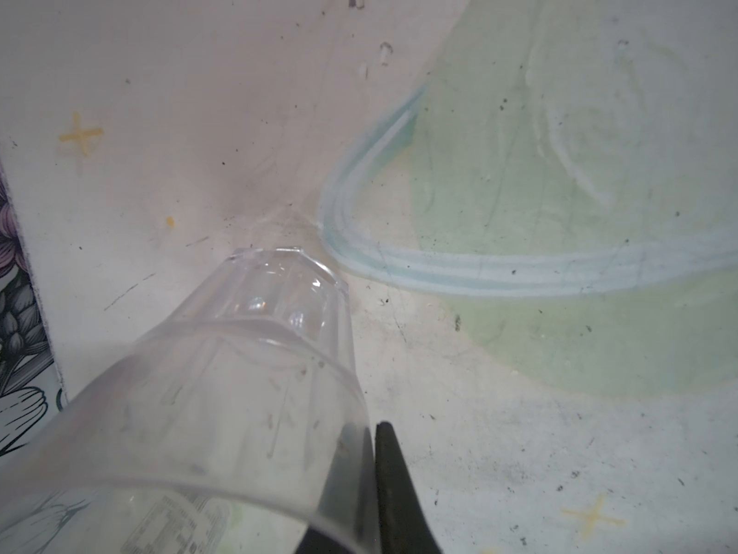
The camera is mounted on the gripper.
Q: distance between point [514, 457] and point [667, 367], in millimeters? Leave out the unit.
83
How long would a straight line from point [680, 347] to point [584, 533] be, in millimeters? Leave out the unit.
113
70 mm: is point [484, 265] farther than that from the camera? Answer yes or no.
yes
Order point [248, 137] and point [584, 533] by distance to the camera: which is closest?
point [248, 137]
Estimate the true distance between point [678, 219] and point [484, 265]. Give it in millimeters. Leave out the unit.
79
Would you say point [667, 367] or point [514, 457] is farther from the camera?
point [514, 457]
